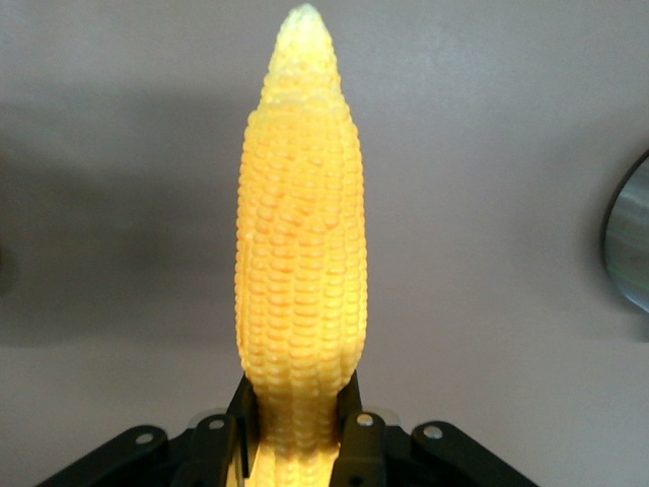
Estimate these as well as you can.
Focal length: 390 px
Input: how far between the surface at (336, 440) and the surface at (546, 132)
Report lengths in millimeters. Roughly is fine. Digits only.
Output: 380
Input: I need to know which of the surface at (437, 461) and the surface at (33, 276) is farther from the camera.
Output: surface at (33, 276)
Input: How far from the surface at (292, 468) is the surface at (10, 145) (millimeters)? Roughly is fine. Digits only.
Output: 417
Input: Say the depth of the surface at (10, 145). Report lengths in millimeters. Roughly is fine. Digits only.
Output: 376
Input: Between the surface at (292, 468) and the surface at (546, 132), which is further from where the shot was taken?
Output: surface at (546, 132)
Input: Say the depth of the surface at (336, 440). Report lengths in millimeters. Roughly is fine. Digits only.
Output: 137
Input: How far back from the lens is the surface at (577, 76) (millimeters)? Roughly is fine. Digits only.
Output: 372
